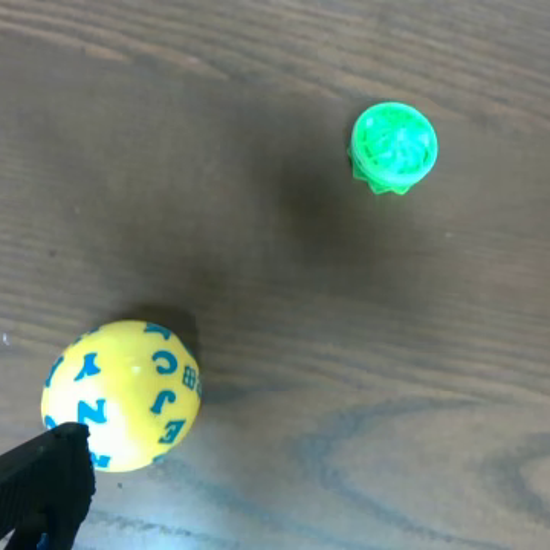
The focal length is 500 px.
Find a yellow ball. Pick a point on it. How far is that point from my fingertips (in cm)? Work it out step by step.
Where the fingertips would meet: at (315, 451), depth ≈ 9.5 cm
Yellow ball: at (122, 384), depth ≈ 19.7 cm
Forward = object depth - fingertip depth = 19.7 - 9.5 = 10.2 cm
Right of the fingertips ≈ -7.8 cm
Down from the fingertips ≈ 1.0 cm
Straight-line distance = sqrt(forward^2 + right^2 + down^2) = sqrt(10.2^2 + (-7.8)^2 + 1.0^2) = 12.9 cm
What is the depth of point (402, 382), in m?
0.279
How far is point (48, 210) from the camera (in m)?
0.272
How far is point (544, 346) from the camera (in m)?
0.298
